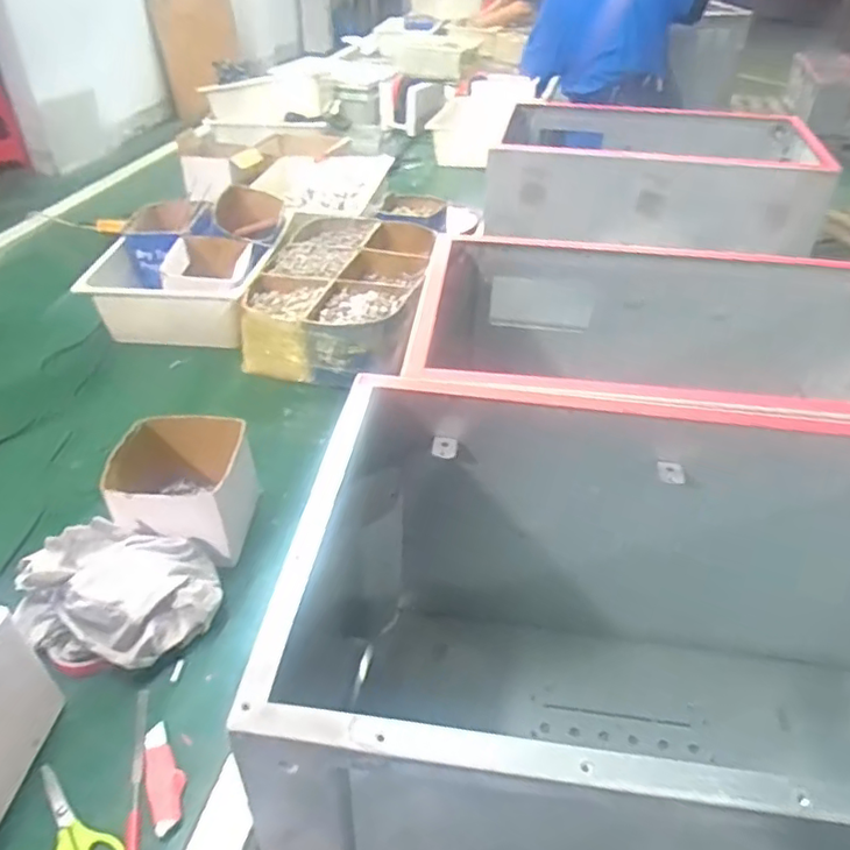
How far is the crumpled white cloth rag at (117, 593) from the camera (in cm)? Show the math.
Edge pixels: (15, 588), (222, 588)
Real size ≈ 21.6 cm
Apparent size = 222 - 15 = 207 px
Focal length ≈ 670 px
Depth = focal length × real size / apparent size = 670 × 21.6 / 207 = 69.9 cm
